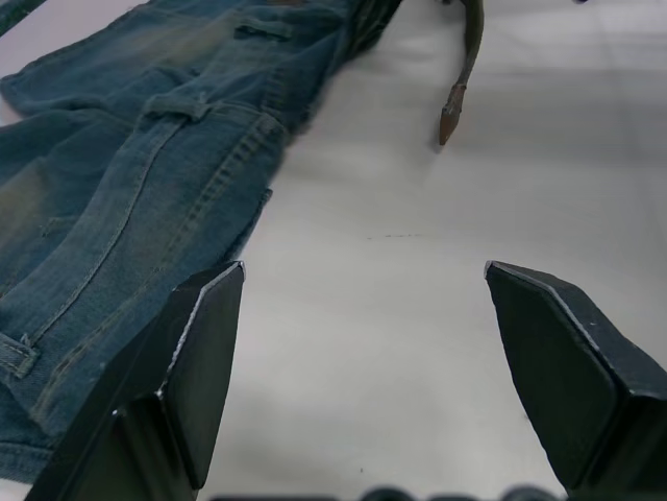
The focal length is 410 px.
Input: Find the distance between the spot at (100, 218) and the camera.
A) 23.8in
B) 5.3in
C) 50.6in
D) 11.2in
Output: D)
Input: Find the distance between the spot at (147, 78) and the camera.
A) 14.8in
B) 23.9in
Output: A)
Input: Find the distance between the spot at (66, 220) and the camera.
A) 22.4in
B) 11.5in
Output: B)
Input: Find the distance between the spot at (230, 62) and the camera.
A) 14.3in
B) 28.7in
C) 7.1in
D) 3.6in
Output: A)
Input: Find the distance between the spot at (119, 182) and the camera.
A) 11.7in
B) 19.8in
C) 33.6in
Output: A)
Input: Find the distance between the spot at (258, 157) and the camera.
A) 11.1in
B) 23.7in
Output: A)
